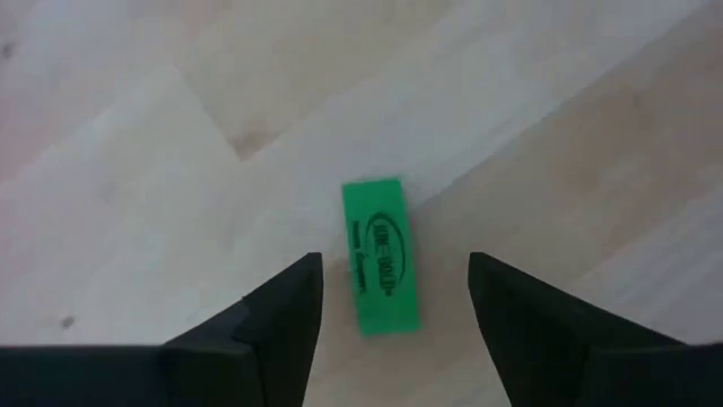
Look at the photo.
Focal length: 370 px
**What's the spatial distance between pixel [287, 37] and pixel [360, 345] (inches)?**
4

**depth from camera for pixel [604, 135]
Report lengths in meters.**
0.12

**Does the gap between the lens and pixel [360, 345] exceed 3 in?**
yes

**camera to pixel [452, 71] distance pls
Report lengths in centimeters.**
12

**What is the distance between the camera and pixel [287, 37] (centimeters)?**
13

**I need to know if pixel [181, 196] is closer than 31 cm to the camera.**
yes

